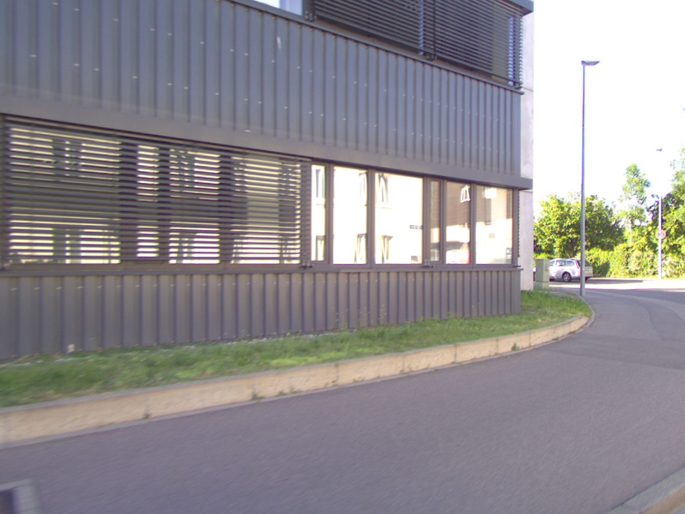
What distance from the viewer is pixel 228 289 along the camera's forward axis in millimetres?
7098

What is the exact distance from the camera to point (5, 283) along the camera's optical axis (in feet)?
18.7

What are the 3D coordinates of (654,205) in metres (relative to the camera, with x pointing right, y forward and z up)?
(21.93, 36.18, 3.52)

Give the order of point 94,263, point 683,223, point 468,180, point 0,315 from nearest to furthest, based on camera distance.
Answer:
point 0,315, point 94,263, point 468,180, point 683,223

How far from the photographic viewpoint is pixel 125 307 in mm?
6344

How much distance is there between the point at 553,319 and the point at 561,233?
33745 millimetres

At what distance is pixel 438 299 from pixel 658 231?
32.2 metres

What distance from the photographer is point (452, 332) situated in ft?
24.8

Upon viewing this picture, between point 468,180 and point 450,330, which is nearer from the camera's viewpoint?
point 450,330

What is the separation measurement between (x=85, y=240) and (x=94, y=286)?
54 cm

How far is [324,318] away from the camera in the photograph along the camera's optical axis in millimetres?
7984

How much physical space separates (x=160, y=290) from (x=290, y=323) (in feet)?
6.23

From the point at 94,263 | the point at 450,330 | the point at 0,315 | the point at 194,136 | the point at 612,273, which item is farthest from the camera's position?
the point at 612,273

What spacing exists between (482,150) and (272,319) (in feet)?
17.6

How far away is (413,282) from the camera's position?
9.05 metres

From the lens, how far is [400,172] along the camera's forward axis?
8.91 m

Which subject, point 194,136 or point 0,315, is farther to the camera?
point 194,136

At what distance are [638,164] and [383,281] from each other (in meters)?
34.5

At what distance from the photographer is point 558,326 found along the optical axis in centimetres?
912

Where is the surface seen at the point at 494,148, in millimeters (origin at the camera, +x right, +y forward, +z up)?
(3031, 10339, 2066)

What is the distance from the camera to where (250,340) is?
714 cm

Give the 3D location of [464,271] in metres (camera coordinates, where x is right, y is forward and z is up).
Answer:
(2.30, 9.76, -0.26)

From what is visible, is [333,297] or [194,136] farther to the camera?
[333,297]
